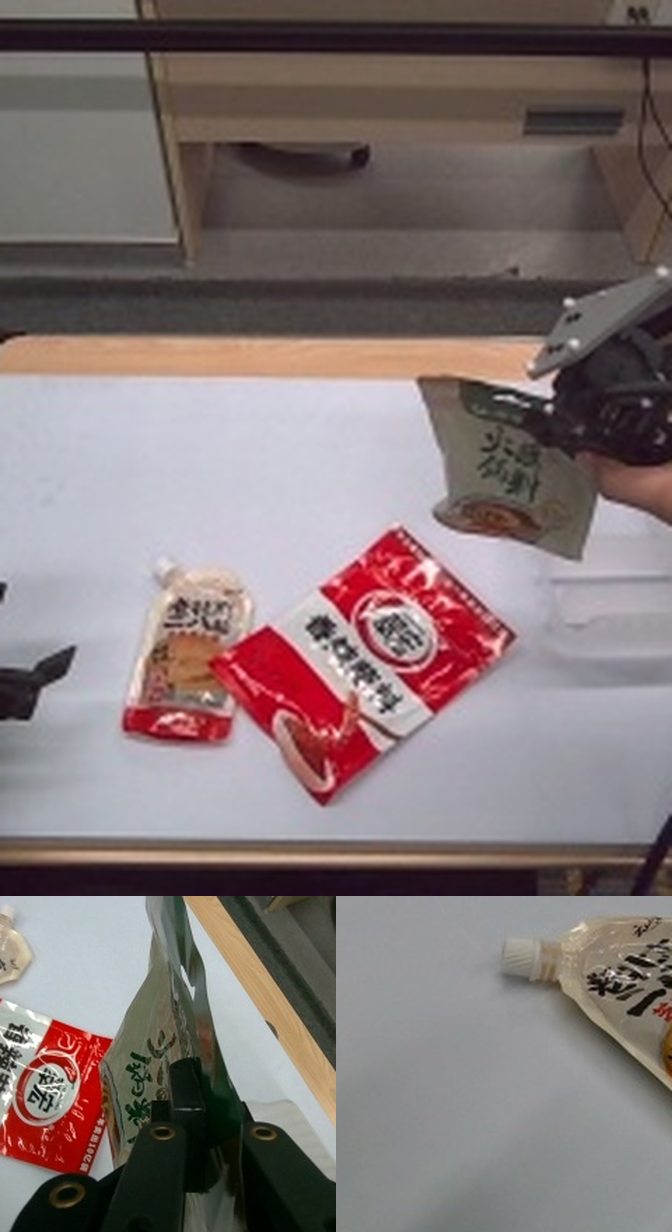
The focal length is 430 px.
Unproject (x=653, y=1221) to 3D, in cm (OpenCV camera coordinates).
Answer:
(4.9, 5.2, 14.6)

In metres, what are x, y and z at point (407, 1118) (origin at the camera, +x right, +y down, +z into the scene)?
(-0.038, 0.022, 0.168)

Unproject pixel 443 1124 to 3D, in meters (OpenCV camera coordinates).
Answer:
(-0.024, 0.024, 0.167)

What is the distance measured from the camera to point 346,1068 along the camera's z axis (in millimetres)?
182

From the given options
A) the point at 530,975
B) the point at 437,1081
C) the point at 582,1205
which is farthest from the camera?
the point at 530,975

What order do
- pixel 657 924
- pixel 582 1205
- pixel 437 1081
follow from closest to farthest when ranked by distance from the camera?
pixel 582 1205, pixel 437 1081, pixel 657 924

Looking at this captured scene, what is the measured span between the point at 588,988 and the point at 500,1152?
0.088 meters

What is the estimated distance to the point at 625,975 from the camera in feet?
0.671

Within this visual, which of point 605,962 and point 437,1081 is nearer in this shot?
point 437,1081

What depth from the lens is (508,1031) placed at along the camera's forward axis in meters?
0.196

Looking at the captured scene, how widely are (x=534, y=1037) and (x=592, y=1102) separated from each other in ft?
0.131

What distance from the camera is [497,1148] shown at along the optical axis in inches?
6.34

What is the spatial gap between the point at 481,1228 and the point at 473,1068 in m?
0.067

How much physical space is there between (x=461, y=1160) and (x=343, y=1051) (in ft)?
0.252

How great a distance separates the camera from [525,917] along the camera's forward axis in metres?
0.250

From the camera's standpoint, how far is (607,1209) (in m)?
0.148

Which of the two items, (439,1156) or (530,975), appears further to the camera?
(530,975)

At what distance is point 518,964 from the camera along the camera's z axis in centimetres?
20.7

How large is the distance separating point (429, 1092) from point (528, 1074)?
4.2 cm

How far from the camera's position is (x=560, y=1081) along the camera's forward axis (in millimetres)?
180

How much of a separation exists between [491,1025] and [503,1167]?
70 mm

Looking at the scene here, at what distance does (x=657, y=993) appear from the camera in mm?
191
